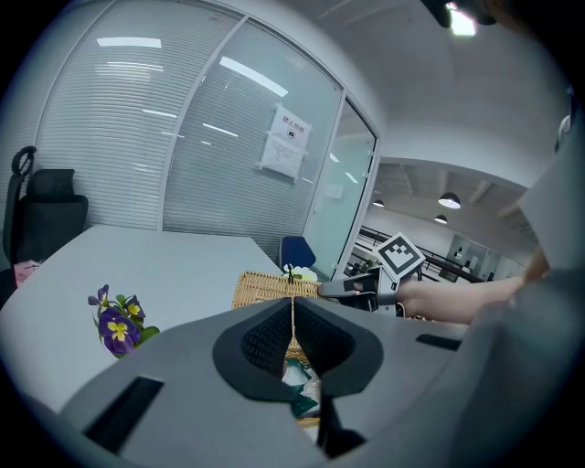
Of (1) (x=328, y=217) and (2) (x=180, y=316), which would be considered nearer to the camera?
(2) (x=180, y=316)

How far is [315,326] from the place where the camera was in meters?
0.078

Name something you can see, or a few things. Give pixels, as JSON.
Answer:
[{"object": "lid", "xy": [270, 289]}]

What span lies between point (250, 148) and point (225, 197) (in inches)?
13.96

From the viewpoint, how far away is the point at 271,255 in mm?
1161

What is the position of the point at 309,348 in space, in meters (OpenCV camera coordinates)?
(0.013, 0.085, 0.081)

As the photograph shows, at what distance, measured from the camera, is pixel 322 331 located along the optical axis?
0.237 ft

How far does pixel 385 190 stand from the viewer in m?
3.600

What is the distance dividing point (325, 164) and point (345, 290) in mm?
1218

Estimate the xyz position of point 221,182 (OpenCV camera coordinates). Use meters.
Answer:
(-0.421, -0.297, 0.757)

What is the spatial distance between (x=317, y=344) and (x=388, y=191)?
4.668 meters

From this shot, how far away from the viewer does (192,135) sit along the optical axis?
1.862 ft

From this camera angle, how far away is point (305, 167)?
1.074 metres

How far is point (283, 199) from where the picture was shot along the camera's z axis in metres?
1.057

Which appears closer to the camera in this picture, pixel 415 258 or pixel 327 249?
pixel 415 258

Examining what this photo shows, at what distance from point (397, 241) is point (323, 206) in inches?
73.18

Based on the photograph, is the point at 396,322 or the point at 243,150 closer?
the point at 396,322

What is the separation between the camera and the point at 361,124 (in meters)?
1.409
